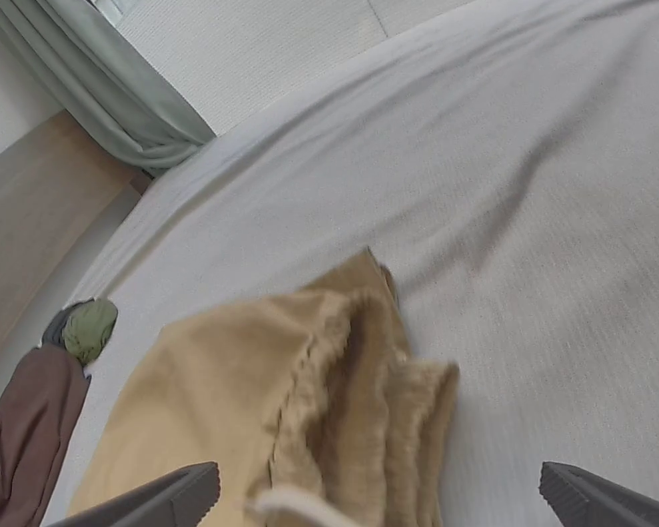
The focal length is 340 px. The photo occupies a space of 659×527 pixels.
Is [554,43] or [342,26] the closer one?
[554,43]

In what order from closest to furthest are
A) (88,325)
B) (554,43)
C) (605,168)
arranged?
(605,168) < (554,43) < (88,325)

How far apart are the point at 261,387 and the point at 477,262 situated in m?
0.13

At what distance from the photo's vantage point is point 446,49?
0.49 metres

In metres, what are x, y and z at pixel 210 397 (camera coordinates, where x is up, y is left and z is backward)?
(-0.071, 0.066, -0.176)

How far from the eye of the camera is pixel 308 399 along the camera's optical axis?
0.382 ft

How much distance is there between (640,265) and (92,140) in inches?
61.04

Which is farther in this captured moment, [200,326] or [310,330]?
[200,326]

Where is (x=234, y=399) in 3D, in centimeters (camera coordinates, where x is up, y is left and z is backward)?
(-6.9, 5.1, -17.0)

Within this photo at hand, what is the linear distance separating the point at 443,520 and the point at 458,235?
0.14m

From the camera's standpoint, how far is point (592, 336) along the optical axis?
0.352 ft

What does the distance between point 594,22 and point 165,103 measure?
1.28 m

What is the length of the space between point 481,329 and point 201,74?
4.478 feet

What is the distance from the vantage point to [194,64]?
3.760ft

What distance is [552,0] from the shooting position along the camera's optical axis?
450 mm

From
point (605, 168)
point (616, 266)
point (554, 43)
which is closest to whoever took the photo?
point (616, 266)

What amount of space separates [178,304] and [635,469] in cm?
39.3

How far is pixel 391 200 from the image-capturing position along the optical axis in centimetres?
25.4

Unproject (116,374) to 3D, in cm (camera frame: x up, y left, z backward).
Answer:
(-12.1, 24.8, -35.8)

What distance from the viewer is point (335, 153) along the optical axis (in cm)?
39.0

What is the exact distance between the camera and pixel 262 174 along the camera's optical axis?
1.627 feet

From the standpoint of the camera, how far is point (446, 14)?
2.627 ft

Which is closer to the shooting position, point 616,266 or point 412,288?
point 616,266
